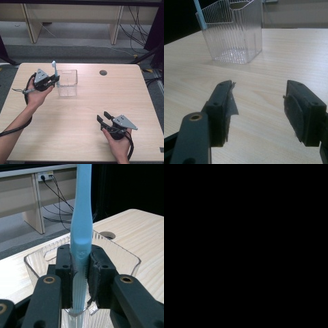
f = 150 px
Question: The surface at (56,214) and the surface at (48,257): which of them is farther from the lens?
Answer: surface at (56,214)

Question: How far apart, point to point, are the surface at (60,197) and the surface at (48,257)? (Unit: cm) Roughly is fine. Digits only.
Answer: 156

Question: Need depth of the surface at (24,269) from the camera. (Unit: cm) Roughly is fine. Digits only.
Answer: 32

Question: Depth reading at the surface at (46,294)? (Unit: cm) Roughly is fine. Digits only.
Answer: 6

Question: Say which is nearer to the lens: the surface at (58,286) or the surface at (60,197).
Answer: surface at (58,286)

Question: From the surface at (120,251), how far is the surface at (46,294)? (Unit: cm) Roughly is fine. Digits only.
Answer: 15

Question: Tell me the distance from the viewpoint to the surface at (120,251). (Unit: cm) Roughly is fine. Digits only.
Answer: 20

